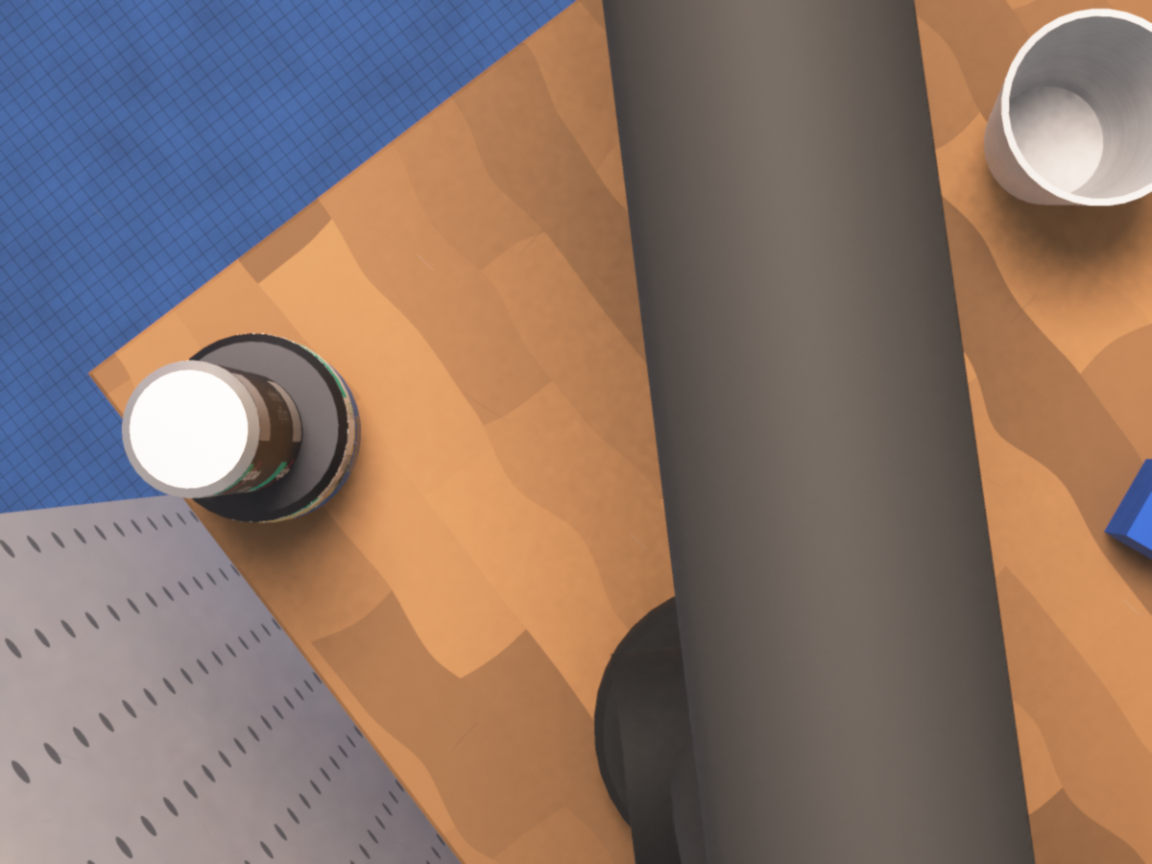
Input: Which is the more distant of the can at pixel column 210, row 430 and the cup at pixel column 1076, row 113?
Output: the cup
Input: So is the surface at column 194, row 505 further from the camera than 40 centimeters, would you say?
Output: yes
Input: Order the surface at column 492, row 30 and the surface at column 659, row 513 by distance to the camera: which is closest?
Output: the surface at column 659, row 513
